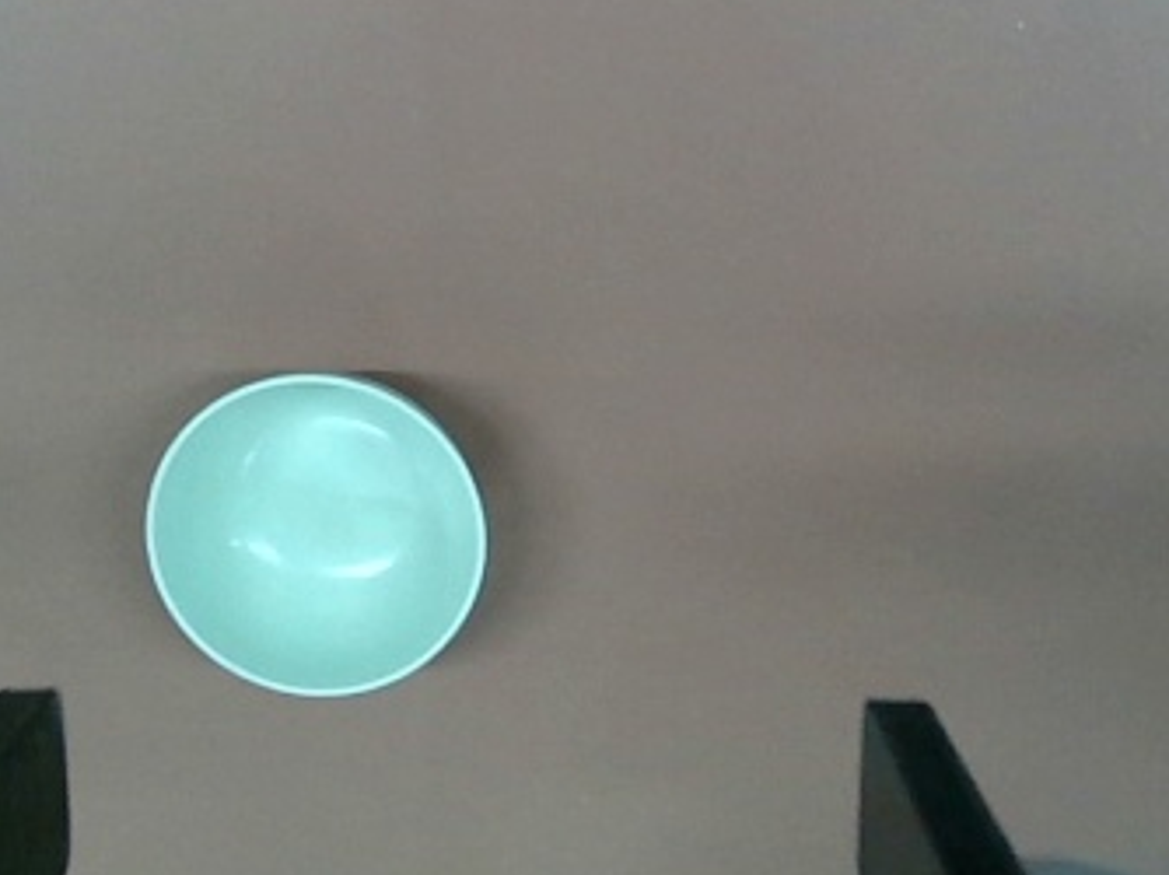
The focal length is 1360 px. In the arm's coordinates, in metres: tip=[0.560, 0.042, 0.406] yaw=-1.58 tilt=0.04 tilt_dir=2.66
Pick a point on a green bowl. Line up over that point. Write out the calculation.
Green bowl: pixel (316, 533)
Where the gripper would land: (545, 235)
Error right in the image ~ -0.100 m
Error up in the image ~ -0.127 m
Image right, in the arm's axes = (cos(yaw), sin(yaw)) = (cos(-1.58), sin(-1.58)) = (-0.009, -1.000)
Image up, in the arm's axes = (-sin(yaw), cos(yaw)) = (1.000, -0.009)
Move = error right * image right + error up * image up = -0.100 * (-0.009, -1.000) + (-0.127) * (1.000, -0.009) = (-0.126, 0.101) m
Target = tip + move = (0.560, 0.042) + (-0.126, 0.101) = (0.434, 0.143) m
Length of the move = sqrt((-0.126)**2 + 0.101**2) = 0.161 m
Lined up to begin with (within 0.02 m)? 0.161 >= 0.02, so no
